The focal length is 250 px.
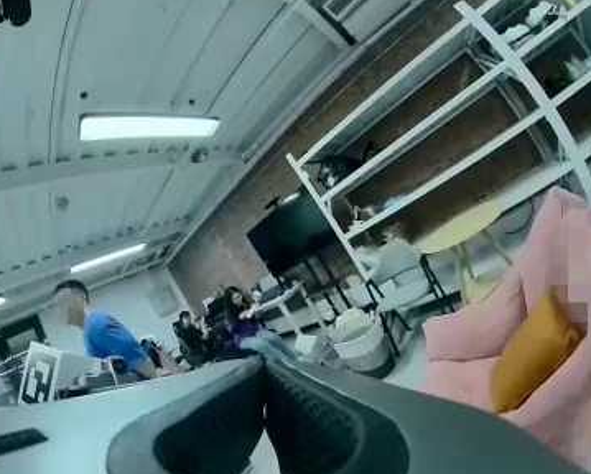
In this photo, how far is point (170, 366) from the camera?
2.939m

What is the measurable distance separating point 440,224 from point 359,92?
161.6 centimetres

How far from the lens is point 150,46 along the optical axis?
1.314 m

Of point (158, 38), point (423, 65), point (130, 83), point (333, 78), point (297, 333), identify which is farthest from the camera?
point (297, 333)

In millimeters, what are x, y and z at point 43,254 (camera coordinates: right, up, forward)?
(-3314, -228, 2355)

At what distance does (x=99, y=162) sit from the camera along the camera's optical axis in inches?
72.13

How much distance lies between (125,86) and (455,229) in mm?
2529

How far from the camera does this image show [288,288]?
3402 millimetres

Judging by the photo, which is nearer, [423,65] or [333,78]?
[423,65]

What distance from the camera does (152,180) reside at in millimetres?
2778

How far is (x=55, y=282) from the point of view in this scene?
2.879 metres

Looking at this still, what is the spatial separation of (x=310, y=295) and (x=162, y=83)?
9.024ft

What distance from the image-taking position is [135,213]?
3.180m

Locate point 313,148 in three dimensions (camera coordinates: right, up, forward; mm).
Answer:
(174, 812, 2236)

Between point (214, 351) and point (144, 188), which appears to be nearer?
point (144, 188)

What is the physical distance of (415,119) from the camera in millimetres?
2249

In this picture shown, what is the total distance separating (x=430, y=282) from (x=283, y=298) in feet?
6.056

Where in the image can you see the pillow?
(540, 348)
